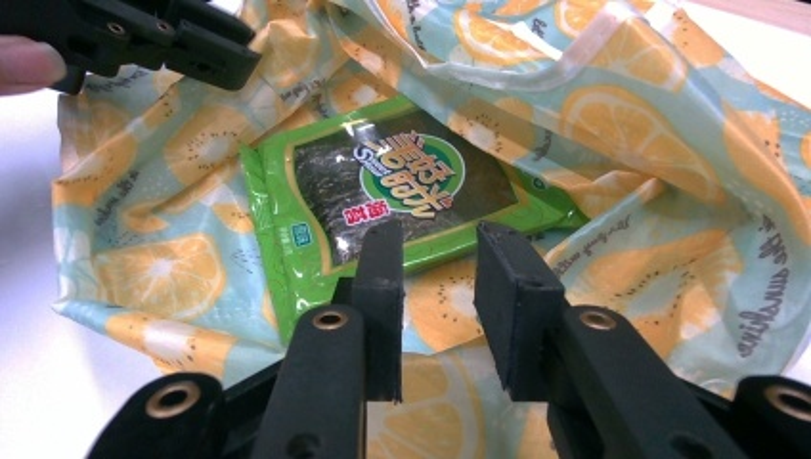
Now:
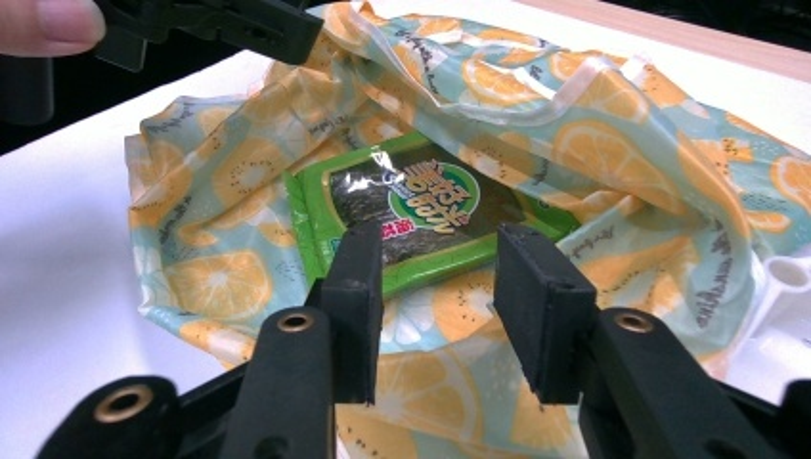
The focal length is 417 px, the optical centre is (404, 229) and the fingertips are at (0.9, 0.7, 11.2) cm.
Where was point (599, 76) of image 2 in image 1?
[622, 28]
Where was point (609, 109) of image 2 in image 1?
[633, 72]
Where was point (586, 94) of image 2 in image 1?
[604, 52]
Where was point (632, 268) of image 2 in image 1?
[650, 267]
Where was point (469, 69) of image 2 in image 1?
[462, 21]
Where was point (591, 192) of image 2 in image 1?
[605, 172]
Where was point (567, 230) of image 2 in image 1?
[564, 215]
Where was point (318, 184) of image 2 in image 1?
[280, 159]
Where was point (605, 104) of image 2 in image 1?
[628, 64]
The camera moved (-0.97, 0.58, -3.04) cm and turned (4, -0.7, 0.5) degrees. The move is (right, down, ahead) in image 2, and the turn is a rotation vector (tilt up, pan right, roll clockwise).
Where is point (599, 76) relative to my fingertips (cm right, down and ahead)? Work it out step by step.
In image 1: (622, 28)
Lens distortion: small, but the parallax is too slight for a reliable depth
Depth by eye: about 15.6 cm
Right of the camera = (x - centre x) * depth / focal length = (599 - 404) * 15.6 / 417 = 7.3 cm
Down from the camera = (y - centre y) * depth / focal length = (76 - 229) * 15.6 / 417 = -5.7 cm
From the fingertips = (right, down, depth) - fingertips = (7.3, -5.7, 15.6) - (0.9, 0.7, 11.2) = (6.4, -6.4, 4.4) cm
Between the fingers? no
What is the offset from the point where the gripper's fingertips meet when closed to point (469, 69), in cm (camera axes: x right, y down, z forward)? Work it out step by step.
In image 1: (462, 21)
Lens distortion: small
Without the rotation = (462, 21) rotated by (-4, 0.7, -0.5) degrees = (464, 55)
Shift in y = 55 - 69 = -14 px
Pixels from centre = 55 - 229 = -174 px
Depth = (focal length * move down - pixels from centre * move ahead) / shift = (417 * 0.58 - (-174) * (-3.04)) / (-14) = (241.86 - 528.96) / (-14) = -287.1 / (-14) = 20.5 cm
Right of the camera = (x - centre x) * depth / focal length = (469 - 404) * 20.5 / 417 = 3.2 cm
Down from the camera = (y - centre y) * depth / focal length = (69 - 229) * 20.5 / 417 = -7.9 cm
From the fingertips = (right, down, depth) - fingertips = (3.2, -7.9, 20.5) - (0.9, 0.7, 11.2) = (2.3, -8.6, 9.3) cm
Between the fingers? no
